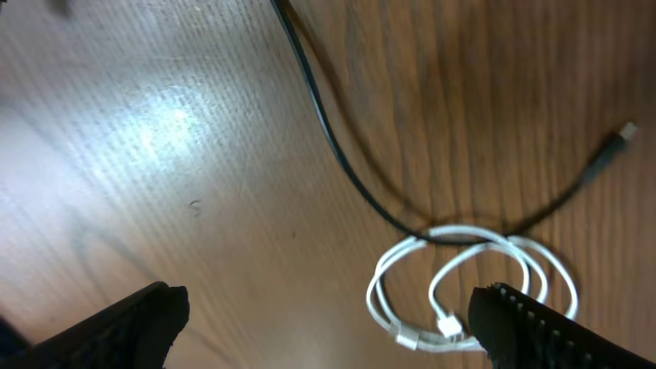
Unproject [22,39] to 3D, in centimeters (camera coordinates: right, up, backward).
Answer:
(-16.8, 7.9, -17.9)

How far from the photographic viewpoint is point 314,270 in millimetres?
235

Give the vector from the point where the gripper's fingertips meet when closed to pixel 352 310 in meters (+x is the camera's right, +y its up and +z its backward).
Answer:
(0.017, -0.060, -0.155)

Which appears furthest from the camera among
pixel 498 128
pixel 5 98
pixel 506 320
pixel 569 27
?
pixel 5 98

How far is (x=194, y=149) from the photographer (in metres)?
0.200

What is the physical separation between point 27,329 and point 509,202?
0.435m

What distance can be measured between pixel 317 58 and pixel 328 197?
0.264 feet

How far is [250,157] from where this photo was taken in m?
0.198

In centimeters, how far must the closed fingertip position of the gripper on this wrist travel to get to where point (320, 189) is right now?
11.2

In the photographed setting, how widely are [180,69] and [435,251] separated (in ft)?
0.608

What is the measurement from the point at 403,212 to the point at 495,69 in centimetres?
9.2

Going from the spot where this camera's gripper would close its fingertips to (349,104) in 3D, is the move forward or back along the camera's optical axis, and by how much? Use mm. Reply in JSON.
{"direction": "forward", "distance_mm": 80}

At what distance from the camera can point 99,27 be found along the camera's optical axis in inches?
6.75

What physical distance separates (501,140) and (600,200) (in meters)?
0.070

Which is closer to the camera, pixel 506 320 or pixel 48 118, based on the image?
pixel 506 320

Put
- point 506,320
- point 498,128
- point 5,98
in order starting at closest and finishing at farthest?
point 506,320 → point 498,128 → point 5,98

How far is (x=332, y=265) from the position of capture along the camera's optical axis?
231 mm

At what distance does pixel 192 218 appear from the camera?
22.6 cm

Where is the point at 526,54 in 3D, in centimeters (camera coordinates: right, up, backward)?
(9.2, 6.1, -15.5)

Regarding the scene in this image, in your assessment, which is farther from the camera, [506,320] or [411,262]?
[411,262]

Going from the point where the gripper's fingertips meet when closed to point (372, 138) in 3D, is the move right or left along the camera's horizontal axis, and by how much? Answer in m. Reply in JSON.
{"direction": "right", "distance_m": 0.024}

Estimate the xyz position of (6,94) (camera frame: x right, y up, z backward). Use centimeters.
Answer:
(-19.3, 5.4, -19.7)

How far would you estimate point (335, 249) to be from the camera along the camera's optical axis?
8.81 inches

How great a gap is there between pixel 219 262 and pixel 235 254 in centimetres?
1.6

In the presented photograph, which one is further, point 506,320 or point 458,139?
point 458,139

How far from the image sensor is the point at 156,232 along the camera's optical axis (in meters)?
0.235

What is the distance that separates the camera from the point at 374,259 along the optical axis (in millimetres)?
224
